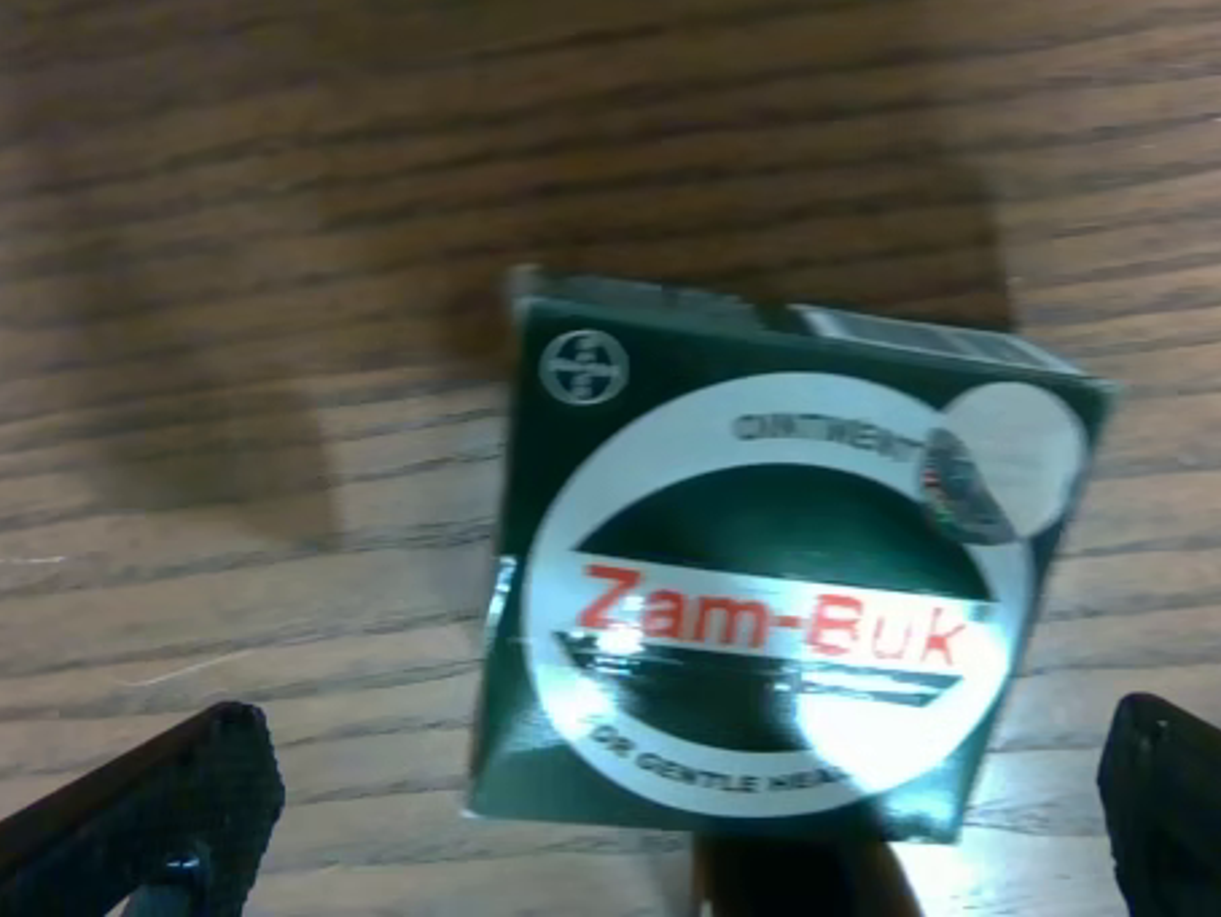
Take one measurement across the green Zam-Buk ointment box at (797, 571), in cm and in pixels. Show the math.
Actual size ≈ 5.8 cm
Endpoints: (495, 542), (1036, 594)
Size in pixels = √((1036 − 495)² + (594 − 542)²) = 543 px
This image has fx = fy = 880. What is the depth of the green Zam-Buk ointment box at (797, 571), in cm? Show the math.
Distance from the camera = focal length × actual size ÷ size in pixels = 880 × 5.8 ÷ 543 = 9.4 cm
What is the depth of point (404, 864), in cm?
13.8
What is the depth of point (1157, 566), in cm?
12.5
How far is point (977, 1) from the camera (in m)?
0.098
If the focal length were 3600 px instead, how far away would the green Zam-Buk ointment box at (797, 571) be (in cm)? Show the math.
Distance from the camera = focal length × actual size ÷ size in pixels = 3600 × 5.8 ÷ 543 = 38.5 cm
